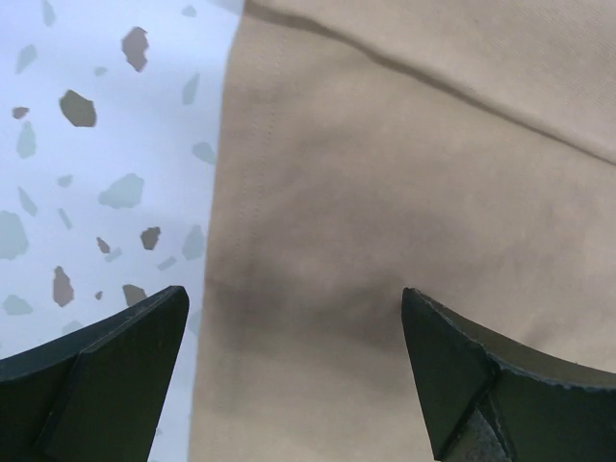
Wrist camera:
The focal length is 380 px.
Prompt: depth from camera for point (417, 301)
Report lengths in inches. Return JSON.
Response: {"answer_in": 5.1}

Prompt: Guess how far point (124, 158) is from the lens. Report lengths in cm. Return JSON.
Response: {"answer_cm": 16.6}

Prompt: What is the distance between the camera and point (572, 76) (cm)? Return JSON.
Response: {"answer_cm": 13.1}

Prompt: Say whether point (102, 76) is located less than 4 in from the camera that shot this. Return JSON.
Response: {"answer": false}

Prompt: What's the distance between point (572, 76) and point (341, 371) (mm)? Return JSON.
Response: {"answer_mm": 146}

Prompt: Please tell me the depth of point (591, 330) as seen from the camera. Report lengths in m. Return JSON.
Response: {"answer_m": 0.146}

